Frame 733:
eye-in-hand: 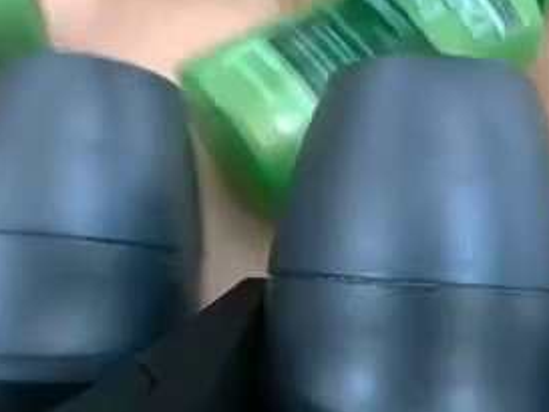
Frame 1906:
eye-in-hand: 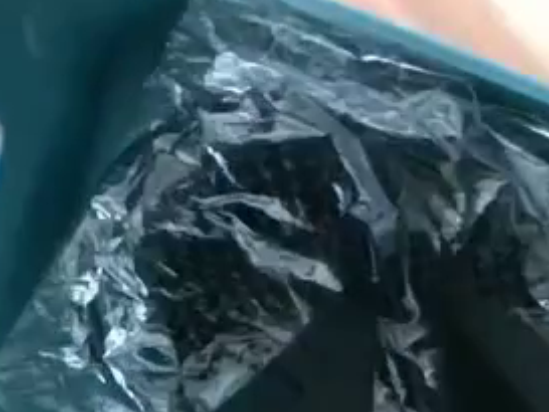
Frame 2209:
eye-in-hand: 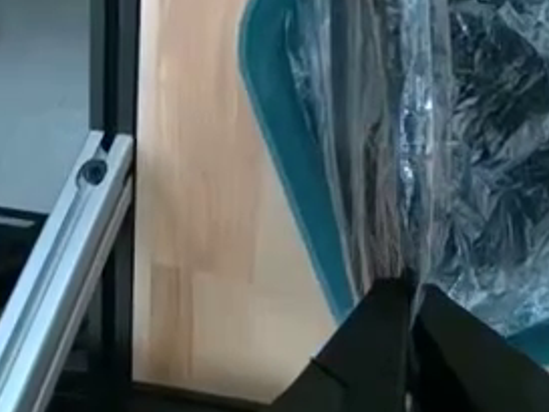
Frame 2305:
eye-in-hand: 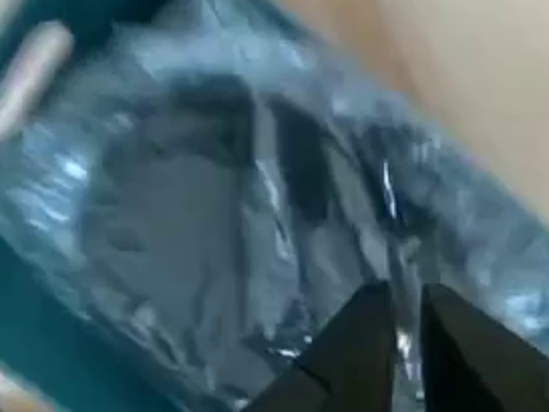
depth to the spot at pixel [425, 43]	17.5 cm
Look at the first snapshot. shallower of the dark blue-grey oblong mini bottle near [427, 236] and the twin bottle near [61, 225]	the dark blue-grey oblong mini bottle
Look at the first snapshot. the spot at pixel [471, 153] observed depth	8.1 cm
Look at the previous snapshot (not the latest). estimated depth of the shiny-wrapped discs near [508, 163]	19.8 cm
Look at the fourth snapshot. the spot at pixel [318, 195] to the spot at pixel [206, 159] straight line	2.6 cm
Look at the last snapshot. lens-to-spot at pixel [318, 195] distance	14.4 cm
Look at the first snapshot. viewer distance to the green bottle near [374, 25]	13.3 cm
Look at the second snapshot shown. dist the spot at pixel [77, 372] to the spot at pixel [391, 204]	5.7 cm
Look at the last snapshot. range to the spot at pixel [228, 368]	15.7 cm
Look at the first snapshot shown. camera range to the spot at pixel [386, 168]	8.2 cm
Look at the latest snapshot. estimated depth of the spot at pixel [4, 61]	13.9 cm
